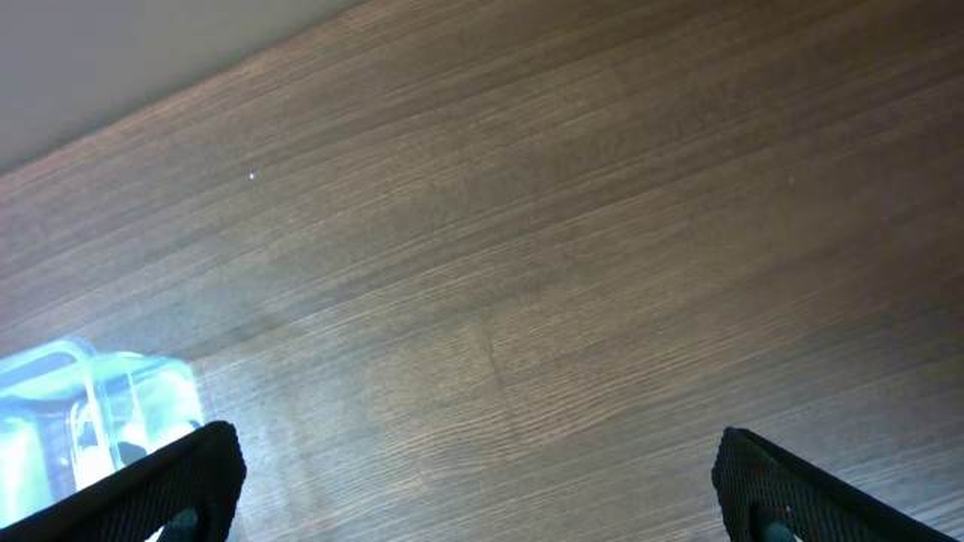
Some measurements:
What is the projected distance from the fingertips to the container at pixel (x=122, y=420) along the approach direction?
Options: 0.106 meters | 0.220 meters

0.220 meters

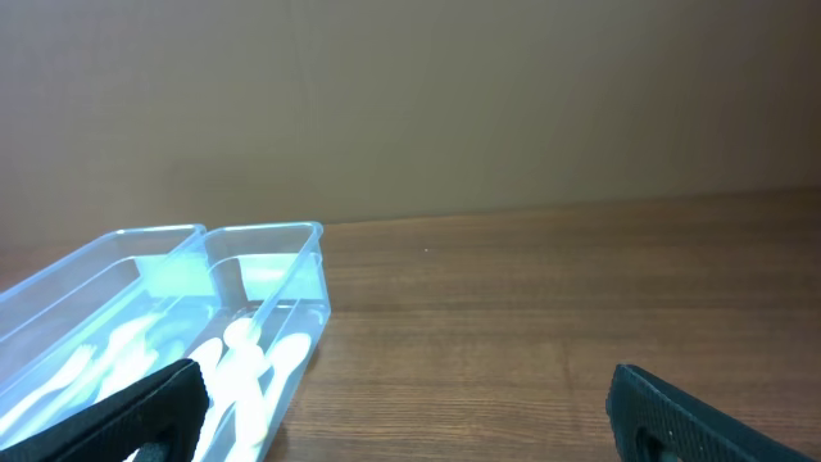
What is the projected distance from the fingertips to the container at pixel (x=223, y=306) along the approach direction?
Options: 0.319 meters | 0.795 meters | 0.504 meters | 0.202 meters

0.319 meters

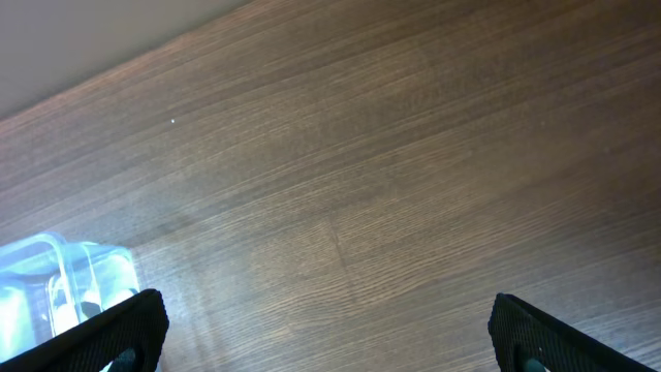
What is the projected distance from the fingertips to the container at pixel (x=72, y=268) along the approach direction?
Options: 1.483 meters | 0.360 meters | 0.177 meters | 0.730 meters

0.177 meters

